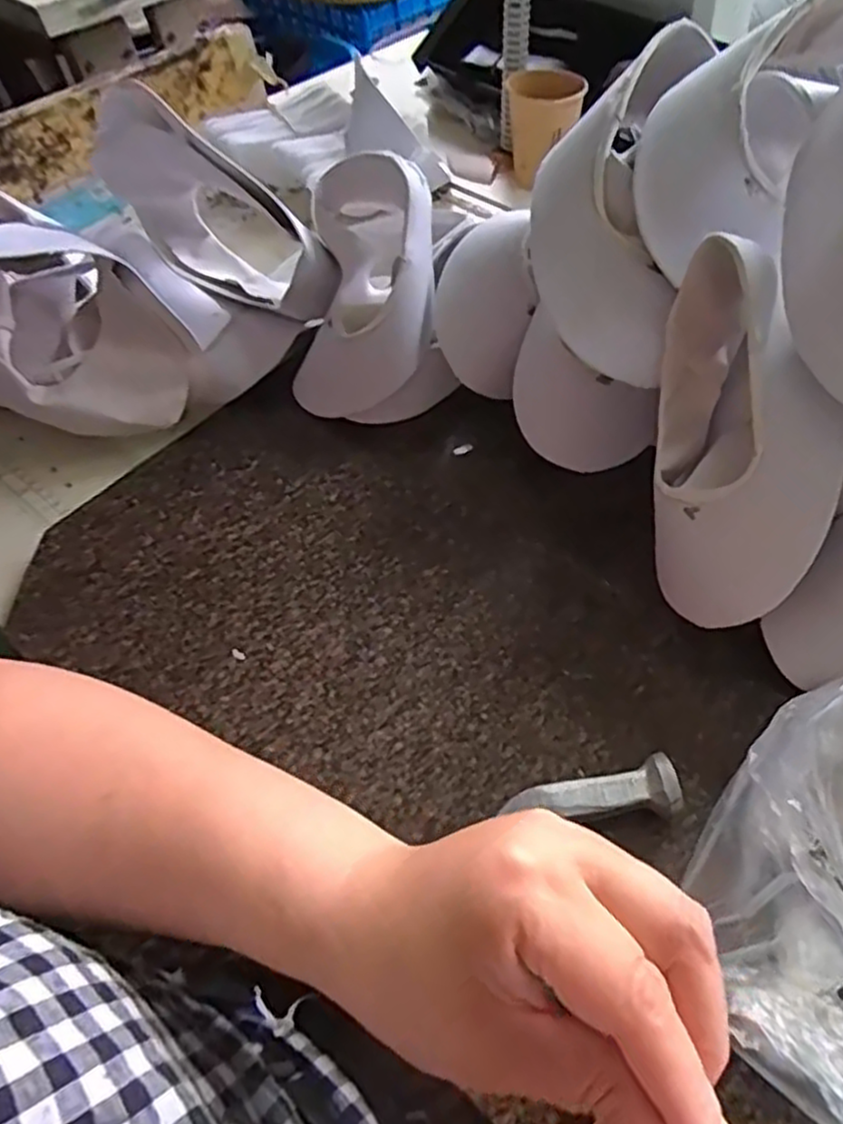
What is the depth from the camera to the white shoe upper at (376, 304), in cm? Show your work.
Opposite edges: (376, 152), (376, 423)
Physical span across the view ≈ 18.4 cm
Span in pixels = 423 − 152 = 271 px
Focal length ≈ 710 px
Depth = focal length × physical span ÷ span in pixels = 710 × 18.4 ÷ 271 = 48.2 cm
